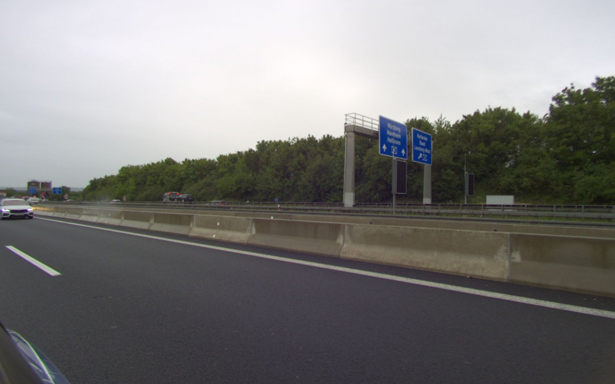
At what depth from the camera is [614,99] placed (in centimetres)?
3839

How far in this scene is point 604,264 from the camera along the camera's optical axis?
16.3 feet

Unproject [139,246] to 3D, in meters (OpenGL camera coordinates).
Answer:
(-5.25, -1.67, -10.66)

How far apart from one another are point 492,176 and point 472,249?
40491mm

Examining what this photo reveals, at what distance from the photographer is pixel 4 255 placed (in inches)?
357

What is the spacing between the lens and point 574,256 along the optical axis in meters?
5.21

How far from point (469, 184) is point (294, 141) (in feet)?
121

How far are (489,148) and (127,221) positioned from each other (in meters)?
40.3

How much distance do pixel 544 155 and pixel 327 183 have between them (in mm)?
28273

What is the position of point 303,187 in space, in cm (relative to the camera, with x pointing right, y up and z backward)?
(-64, 69, -5815)

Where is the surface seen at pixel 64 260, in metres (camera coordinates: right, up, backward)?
(-5.85, -1.61, -8.20)

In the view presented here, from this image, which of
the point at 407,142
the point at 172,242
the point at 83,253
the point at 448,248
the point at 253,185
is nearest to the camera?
the point at 448,248

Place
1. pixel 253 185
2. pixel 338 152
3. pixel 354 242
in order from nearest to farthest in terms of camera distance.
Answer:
pixel 354 242 → pixel 338 152 → pixel 253 185

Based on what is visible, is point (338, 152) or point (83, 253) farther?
point (338, 152)

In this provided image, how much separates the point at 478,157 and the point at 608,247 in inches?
1562

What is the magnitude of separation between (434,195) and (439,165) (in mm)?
3968

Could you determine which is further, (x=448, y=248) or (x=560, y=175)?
(x=560, y=175)

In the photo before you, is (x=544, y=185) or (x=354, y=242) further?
(x=544, y=185)

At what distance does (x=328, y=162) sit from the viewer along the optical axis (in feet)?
183

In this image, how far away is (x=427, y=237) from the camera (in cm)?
672

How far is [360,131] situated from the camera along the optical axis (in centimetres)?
2891

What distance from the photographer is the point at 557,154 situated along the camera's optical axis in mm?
36907

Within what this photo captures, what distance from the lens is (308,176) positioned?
58.0m
